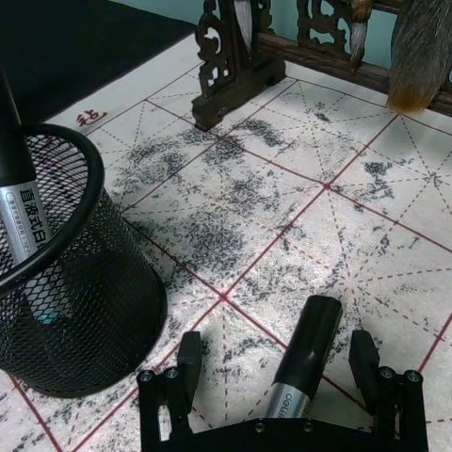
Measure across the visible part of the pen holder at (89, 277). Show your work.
True size ≈ 12.3 cm
Opposite edges: (63, 127), (63, 396)
Apparent size = 396 - 127 = 269 px
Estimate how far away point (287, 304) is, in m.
0.197
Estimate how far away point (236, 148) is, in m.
0.278
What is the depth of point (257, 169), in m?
0.261
